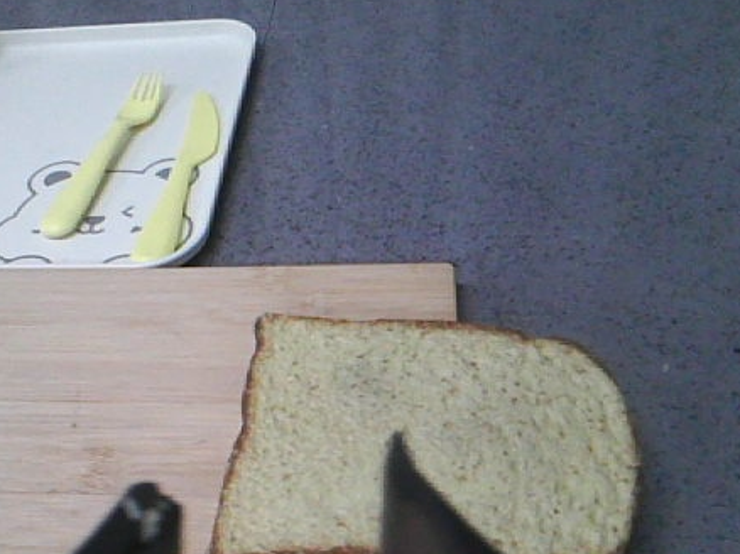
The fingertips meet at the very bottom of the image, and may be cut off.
[request] How far the fingers are from the bread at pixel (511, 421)?
A: 9.6 centimetres
B: 20.0 centimetres
[reply] B
